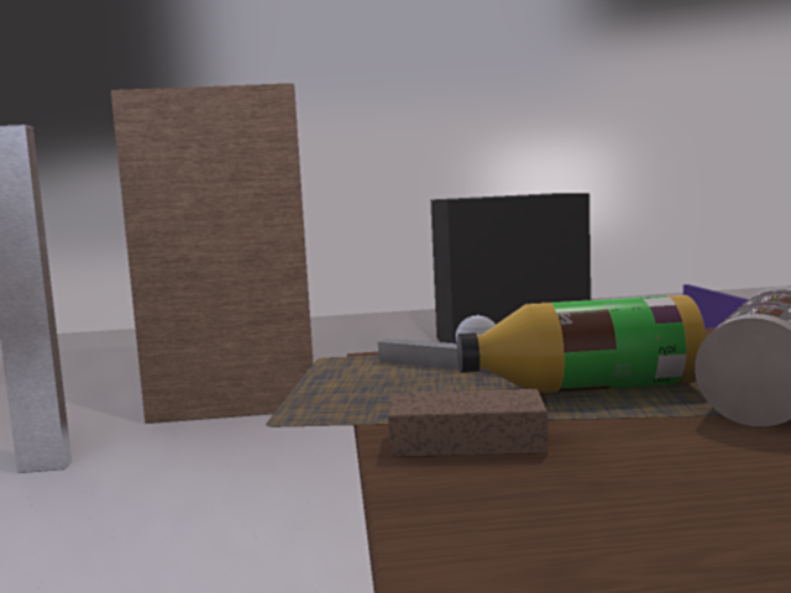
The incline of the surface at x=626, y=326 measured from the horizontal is 57°.
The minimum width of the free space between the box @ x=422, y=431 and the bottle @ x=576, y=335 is 5 cm.
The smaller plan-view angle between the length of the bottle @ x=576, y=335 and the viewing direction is 87°.
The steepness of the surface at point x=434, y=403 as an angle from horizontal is 0°.
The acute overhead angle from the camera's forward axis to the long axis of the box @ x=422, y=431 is 86°.
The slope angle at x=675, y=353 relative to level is 85°.
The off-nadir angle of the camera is 82°.
